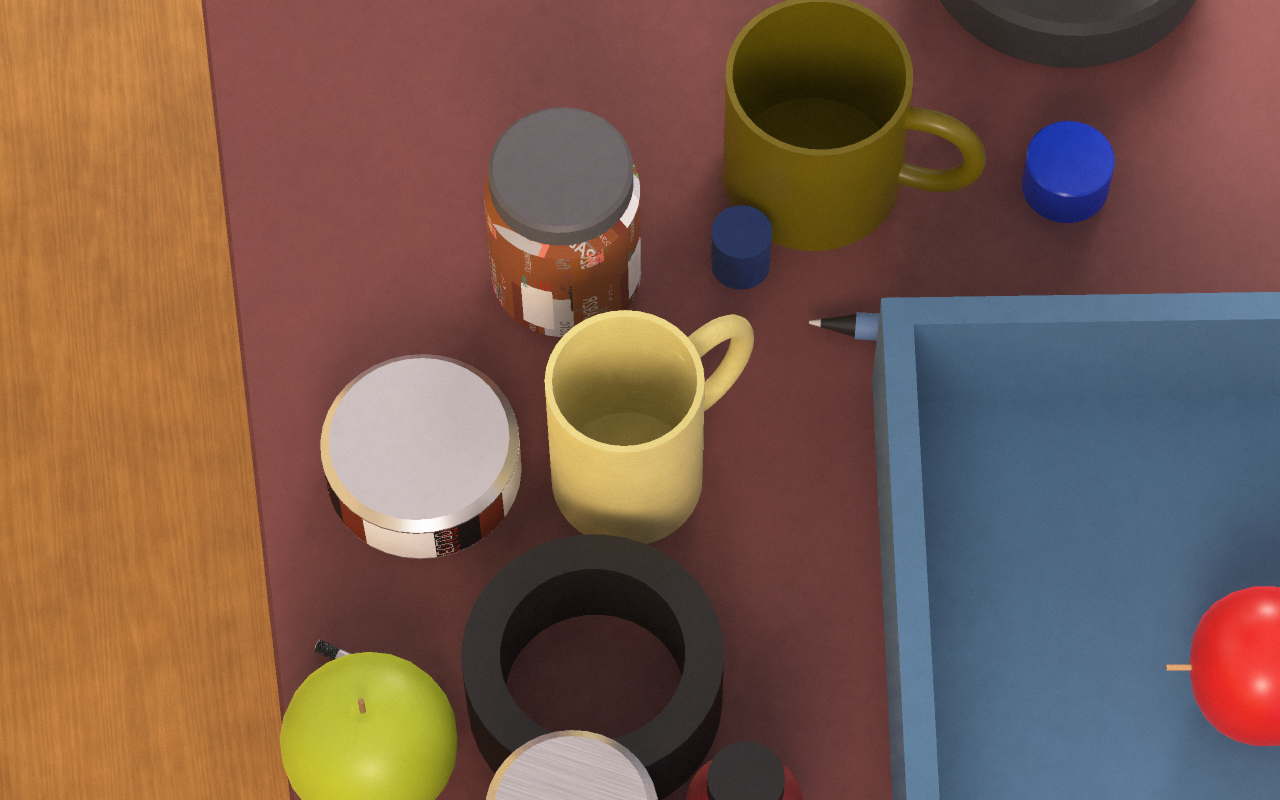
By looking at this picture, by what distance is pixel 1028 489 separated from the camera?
1509 millimetres

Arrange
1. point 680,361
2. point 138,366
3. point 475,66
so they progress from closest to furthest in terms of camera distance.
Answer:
point 680,361 → point 475,66 → point 138,366

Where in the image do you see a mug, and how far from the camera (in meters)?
[629, 404], 1.519 meters

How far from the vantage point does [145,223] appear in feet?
7.970

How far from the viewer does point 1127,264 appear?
1.562 metres

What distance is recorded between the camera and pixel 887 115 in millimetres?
1572

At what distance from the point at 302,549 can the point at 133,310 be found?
36.53 inches

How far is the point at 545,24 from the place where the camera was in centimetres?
162.1

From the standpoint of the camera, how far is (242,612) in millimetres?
2296

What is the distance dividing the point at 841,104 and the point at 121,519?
87.9 cm

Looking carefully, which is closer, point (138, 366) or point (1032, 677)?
point (1032, 677)

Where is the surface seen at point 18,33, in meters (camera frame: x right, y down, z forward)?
(-0.446, -0.263, 2.501)

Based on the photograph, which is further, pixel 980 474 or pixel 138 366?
pixel 138 366

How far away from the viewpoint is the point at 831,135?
62.54 inches

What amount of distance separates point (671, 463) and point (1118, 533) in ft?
0.667

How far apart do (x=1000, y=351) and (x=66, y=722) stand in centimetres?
96.4

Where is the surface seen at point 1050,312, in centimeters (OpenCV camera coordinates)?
(17.3, -3.7, 146.6)

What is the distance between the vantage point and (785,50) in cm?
155.8
